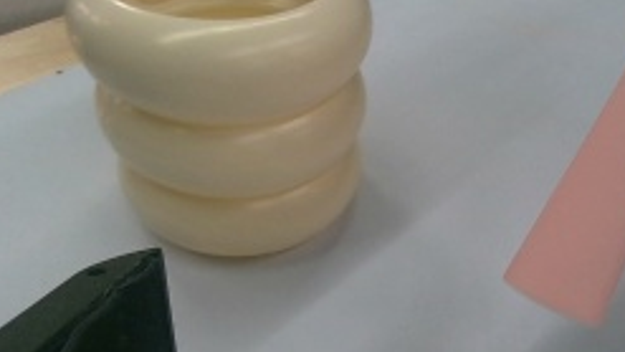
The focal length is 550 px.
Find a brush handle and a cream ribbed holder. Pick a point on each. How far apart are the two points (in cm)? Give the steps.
Brush handle: at (575, 274), depth ≈ 15.8 cm
Cream ribbed holder: at (221, 36), depth ≈ 16.3 cm
Offset in the image plane ≈ 12.6 cm
Depth offset = 16.3 - 15.8 = 0.5 cm
Total distance = sqrt(offset in the image plane^2 + depth offset^2) = sqrt(12.6^2 + 0.5^2) = 12.6 cm
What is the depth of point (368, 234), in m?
0.25
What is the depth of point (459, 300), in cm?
22.9
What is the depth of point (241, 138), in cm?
18.7
